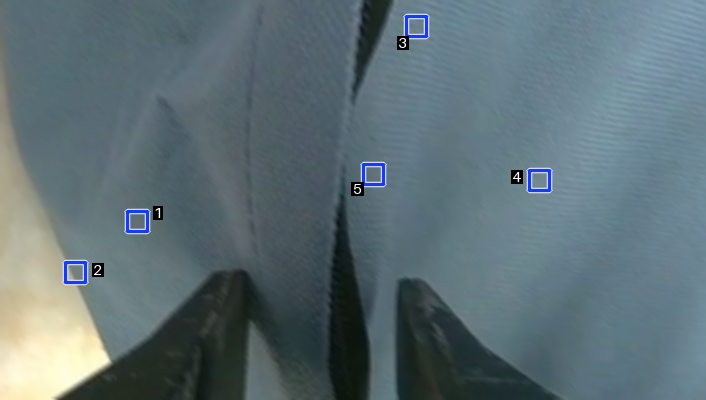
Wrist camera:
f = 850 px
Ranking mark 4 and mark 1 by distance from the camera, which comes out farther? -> mark 4
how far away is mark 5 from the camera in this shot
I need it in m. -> roughly 0.170 meters
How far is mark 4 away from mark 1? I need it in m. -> roughly 0.089 meters
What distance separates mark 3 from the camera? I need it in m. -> roughly 0.169 meters
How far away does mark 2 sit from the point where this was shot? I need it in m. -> roughly 0.199 meters
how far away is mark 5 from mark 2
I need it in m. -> roughly 0.080 meters
